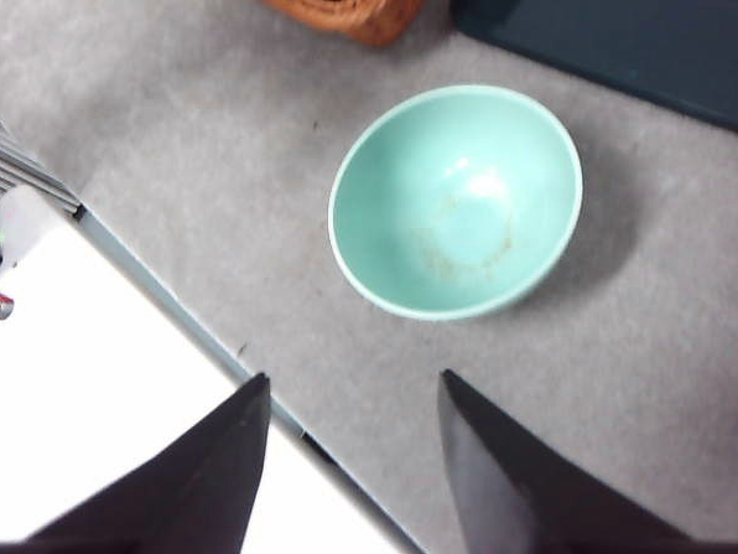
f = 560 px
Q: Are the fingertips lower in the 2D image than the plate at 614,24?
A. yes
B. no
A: A
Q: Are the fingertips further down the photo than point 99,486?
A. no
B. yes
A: A
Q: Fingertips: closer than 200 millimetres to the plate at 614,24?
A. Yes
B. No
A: B
